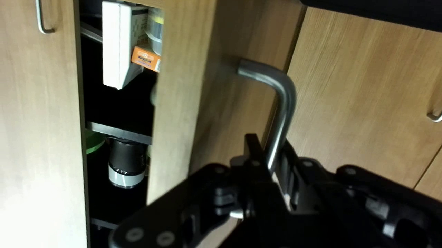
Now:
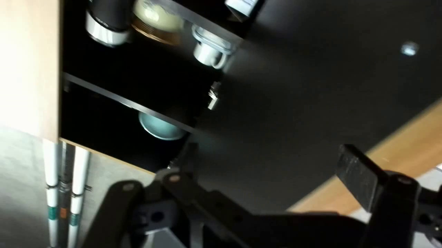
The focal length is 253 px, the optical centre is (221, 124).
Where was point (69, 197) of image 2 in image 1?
out of view
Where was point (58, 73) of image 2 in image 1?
[88, 221]
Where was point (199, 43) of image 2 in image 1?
hidden
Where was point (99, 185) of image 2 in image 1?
out of view
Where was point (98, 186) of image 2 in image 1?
out of view
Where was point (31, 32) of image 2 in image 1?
[64, 191]
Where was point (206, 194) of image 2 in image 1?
on the gripper
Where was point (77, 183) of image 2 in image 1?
out of view
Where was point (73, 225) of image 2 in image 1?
out of view
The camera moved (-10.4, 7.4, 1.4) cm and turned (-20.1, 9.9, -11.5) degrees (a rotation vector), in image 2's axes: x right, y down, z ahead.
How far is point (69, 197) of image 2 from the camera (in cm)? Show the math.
Same point in image 1: out of view, so can't triangulate
Depth by eye: about 278.0 cm
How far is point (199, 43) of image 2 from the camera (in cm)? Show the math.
Same point in image 1: hidden, so can't triangulate
Depth by eye: about 84.0 cm
